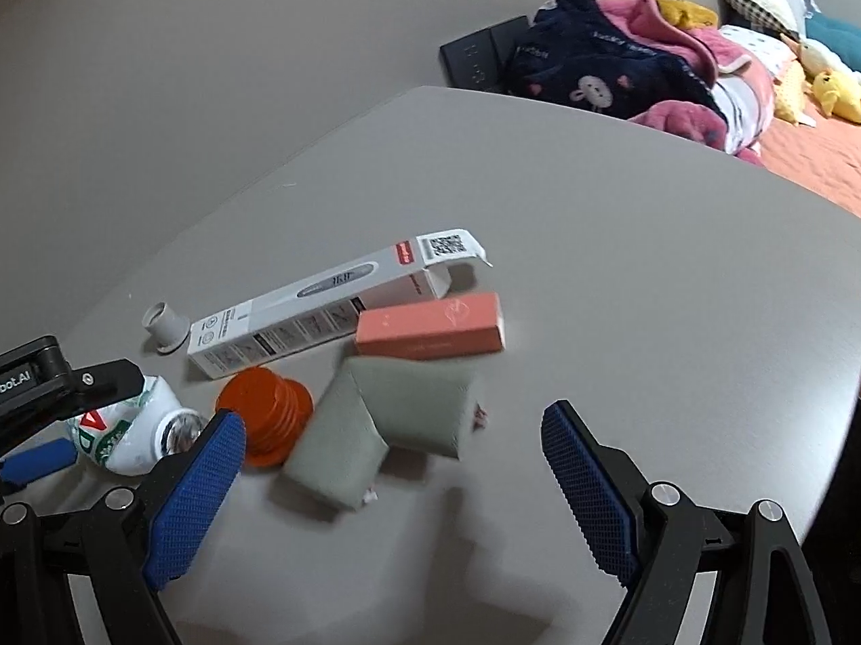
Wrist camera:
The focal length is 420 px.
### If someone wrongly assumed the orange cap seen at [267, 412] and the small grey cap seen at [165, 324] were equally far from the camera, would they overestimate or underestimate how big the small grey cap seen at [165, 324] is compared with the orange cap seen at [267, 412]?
underestimate

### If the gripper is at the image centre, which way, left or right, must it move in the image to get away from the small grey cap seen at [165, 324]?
right

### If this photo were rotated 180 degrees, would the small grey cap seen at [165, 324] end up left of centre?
no

